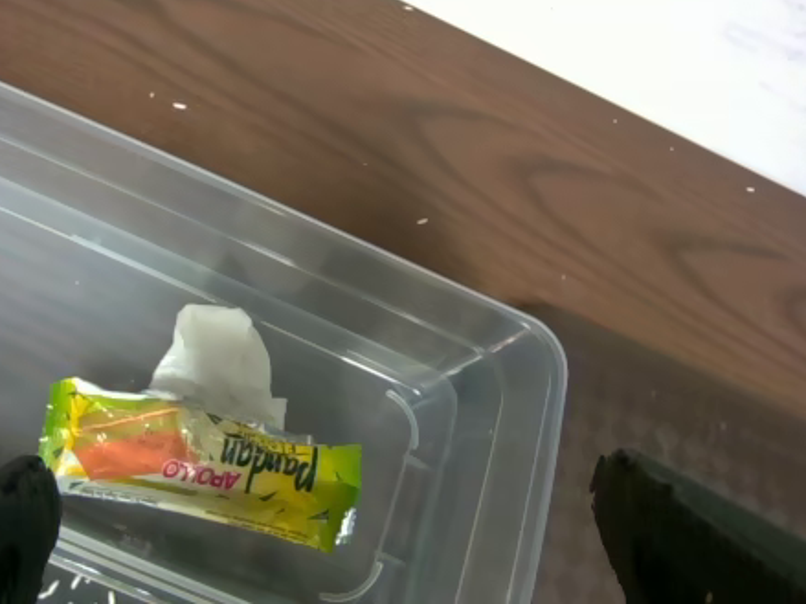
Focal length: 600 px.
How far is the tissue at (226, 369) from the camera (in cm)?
26.3
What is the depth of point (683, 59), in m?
0.405
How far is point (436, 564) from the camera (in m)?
0.255
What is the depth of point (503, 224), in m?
0.378
